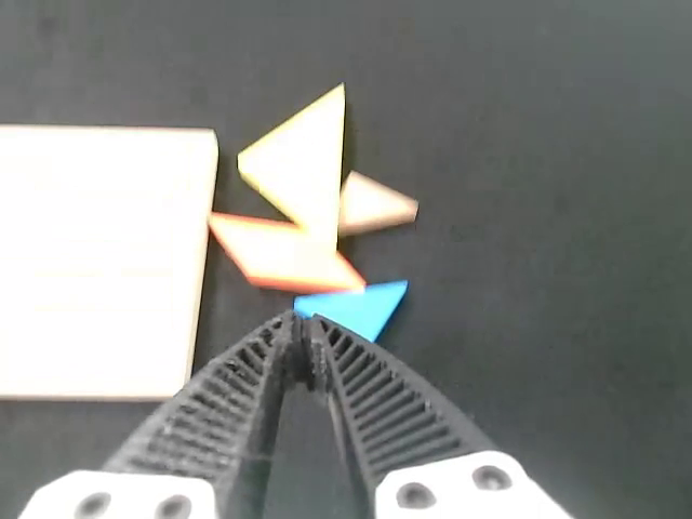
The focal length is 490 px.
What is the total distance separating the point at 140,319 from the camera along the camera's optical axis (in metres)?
0.198

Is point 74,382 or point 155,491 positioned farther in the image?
point 74,382

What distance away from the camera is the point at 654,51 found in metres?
0.287

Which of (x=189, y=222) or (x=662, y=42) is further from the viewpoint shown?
(x=662, y=42)

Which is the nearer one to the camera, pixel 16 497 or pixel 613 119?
pixel 16 497

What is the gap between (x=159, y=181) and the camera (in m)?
0.228

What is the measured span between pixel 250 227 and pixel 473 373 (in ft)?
0.360

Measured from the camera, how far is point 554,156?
0.246 m

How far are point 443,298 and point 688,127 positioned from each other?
6.72 inches

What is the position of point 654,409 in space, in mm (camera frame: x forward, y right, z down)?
(189, 121, 60)

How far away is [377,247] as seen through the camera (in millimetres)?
218

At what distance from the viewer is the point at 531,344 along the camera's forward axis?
0.200 meters

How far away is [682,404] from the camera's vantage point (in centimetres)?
19.0

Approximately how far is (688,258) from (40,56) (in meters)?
0.340

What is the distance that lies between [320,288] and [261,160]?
0.246 feet

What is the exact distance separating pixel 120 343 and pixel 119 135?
0.106 meters

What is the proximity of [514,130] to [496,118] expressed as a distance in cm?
1.1

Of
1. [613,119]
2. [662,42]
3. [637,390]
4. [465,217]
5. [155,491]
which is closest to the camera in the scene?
[155,491]

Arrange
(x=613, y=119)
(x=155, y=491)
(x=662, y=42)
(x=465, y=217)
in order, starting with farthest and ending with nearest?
(x=662, y=42) → (x=613, y=119) → (x=465, y=217) → (x=155, y=491)

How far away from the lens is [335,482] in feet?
0.570

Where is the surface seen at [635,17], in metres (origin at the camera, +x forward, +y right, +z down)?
(0.301, 0.181, -0.144)

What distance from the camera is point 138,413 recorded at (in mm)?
182

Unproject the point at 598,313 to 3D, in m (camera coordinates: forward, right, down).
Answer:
(0.207, 0.109, 0.026)
